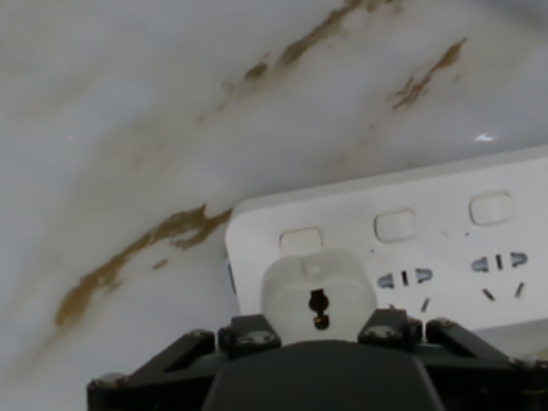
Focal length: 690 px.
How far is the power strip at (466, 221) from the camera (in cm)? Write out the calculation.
True size ~ 7.7 cm
Endpoints: (456, 163), (485, 328)
Apparent size = sqrt((485 - 456)**2 + (328 - 163)**2) = 168 px
Depth = focal length * true size / apparent size = 690 * 7.7 / 168 = 31.6 cm
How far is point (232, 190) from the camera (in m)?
0.331
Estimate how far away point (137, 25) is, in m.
0.317
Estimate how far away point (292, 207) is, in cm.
30.7
